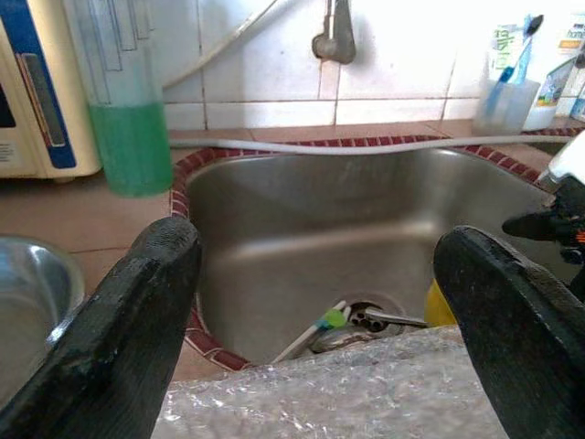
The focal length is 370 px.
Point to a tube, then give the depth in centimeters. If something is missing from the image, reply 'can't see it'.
[500, 45], 48.7 cm

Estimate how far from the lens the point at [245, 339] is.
Roughly 39.8 cm

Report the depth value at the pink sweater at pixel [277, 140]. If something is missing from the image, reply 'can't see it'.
can't see it

